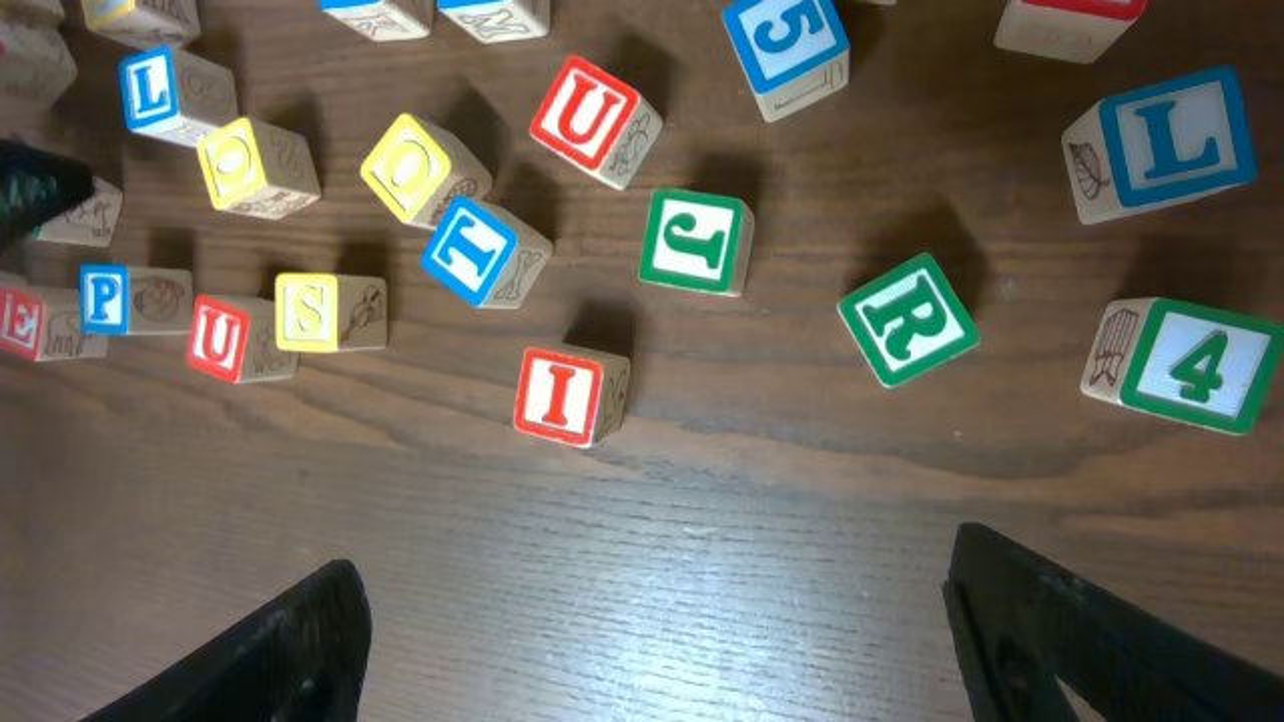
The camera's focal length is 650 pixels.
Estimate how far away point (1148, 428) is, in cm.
19.7
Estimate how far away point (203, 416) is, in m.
0.312
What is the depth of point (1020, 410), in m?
0.207
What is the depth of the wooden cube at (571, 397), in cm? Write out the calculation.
Physical size ≈ 3.3 cm
Edges: (563, 443), (580, 348)
Size in pixels = √((580 - 563)² + (443 - 348)²) = 97 px
Distance from the camera = focal length · physical size / size in pixels = 650 · 3.3 / 97 = 22.1 cm
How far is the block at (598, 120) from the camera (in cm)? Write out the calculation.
Physical size ≈ 3.0 cm
Edges: (574, 163), (622, 82)
Size in pixels = √((622 - 574)² + (163 - 82)²) = 94 px
Distance from the camera = focal length · physical size / size in pixels = 650 · 3.0 / 94 = 20.7 cm
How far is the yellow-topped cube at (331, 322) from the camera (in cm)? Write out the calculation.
Physical size ≈ 2.9 cm
Edges: (331, 275), (331, 351)
Size in pixels = 351 - 275 = 76 px
Distance from the camera = focal length · physical size / size in pixels = 650 · 2.9 / 76 = 24.8 cm
